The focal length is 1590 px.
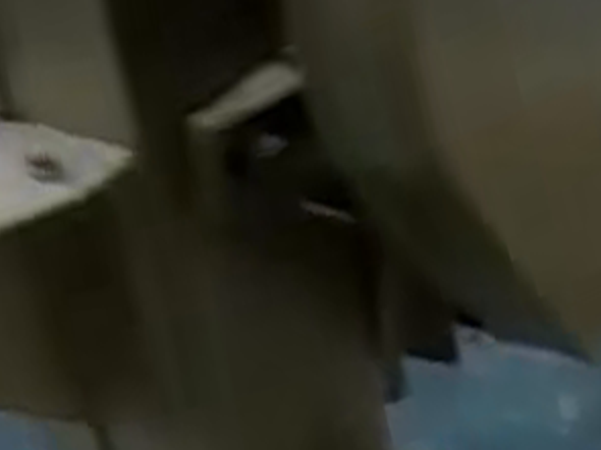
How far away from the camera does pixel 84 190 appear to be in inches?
37.02

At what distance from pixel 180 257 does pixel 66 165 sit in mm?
83

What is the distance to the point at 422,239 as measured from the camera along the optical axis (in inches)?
41.96

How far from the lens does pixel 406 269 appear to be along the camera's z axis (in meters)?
1.077

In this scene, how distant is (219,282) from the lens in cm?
97.9

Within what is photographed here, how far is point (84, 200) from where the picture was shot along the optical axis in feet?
3.054

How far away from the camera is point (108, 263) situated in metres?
0.934

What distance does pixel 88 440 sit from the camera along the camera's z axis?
1.282 meters

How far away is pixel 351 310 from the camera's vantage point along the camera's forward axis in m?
1.037

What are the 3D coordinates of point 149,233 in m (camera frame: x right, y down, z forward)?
(-0.086, 0.005, 0.942)

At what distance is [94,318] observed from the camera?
3.110 feet

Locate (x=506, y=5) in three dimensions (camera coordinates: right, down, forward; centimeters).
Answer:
(12.3, -13.2, 95.2)

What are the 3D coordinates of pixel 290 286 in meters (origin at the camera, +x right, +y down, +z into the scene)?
(-0.006, 0.038, 1.009)
